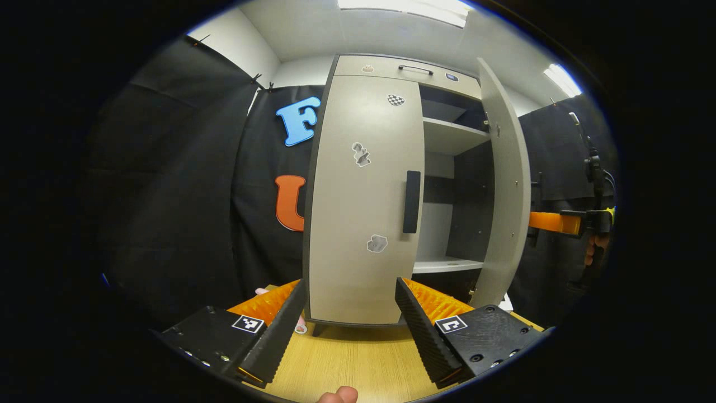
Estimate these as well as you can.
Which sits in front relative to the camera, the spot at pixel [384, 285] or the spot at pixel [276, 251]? the spot at pixel [384, 285]
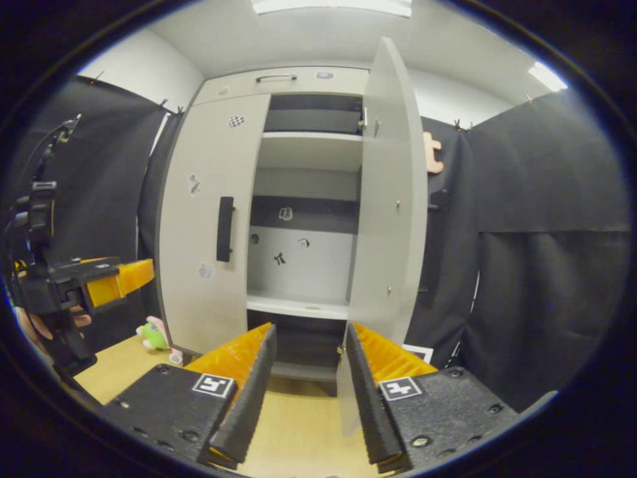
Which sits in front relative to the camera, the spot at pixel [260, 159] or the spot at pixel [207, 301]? the spot at pixel [207, 301]
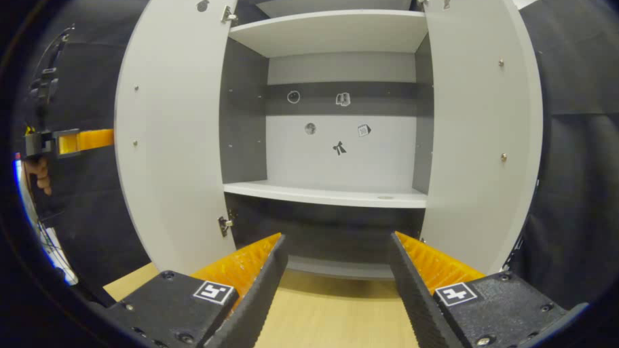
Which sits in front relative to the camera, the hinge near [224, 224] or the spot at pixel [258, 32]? the spot at pixel [258, 32]
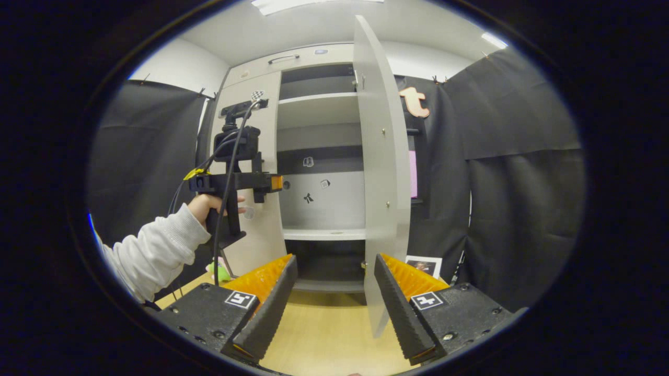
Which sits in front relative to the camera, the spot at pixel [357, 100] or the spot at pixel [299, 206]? the spot at pixel [357, 100]
